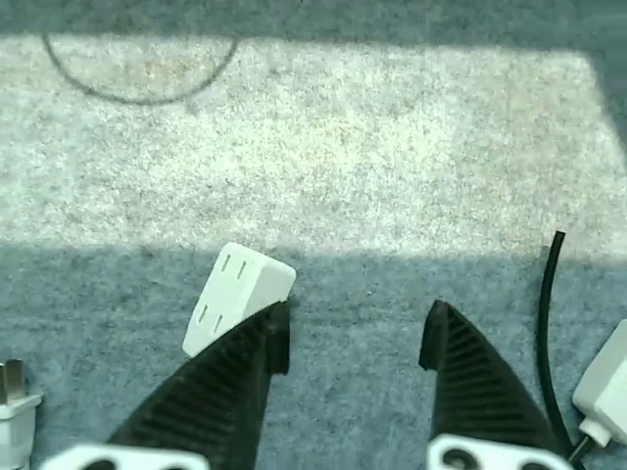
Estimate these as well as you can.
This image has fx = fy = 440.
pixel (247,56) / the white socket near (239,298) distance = 12 cm
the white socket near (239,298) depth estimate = 17 cm
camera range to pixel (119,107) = 20 cm
